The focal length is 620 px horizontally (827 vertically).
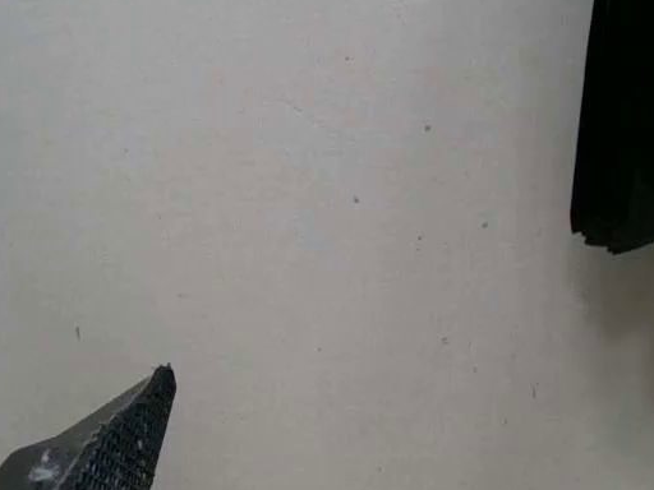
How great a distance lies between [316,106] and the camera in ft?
1.68

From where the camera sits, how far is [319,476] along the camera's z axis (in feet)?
1.82

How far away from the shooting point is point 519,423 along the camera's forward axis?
0.52 metres

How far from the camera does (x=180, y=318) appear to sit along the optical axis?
0.55 m

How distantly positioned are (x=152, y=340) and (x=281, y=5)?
0.789 ft

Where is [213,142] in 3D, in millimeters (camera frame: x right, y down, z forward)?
(-91, -62, 528)

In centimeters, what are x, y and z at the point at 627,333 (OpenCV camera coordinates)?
(25.0, 5.5, 49.6)

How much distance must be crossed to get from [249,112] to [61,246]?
0.19 meters

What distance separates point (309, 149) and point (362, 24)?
84mm

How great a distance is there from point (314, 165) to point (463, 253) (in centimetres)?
13.3

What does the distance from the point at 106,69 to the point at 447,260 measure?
0.30 m

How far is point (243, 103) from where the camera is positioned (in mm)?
521

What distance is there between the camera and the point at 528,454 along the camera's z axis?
52.3 centimetres

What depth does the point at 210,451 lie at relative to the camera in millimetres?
565

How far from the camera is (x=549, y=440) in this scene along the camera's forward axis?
518 mm

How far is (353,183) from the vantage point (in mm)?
516

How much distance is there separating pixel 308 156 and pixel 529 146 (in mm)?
177

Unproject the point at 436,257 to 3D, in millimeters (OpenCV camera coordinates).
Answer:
(91, 8, 513)
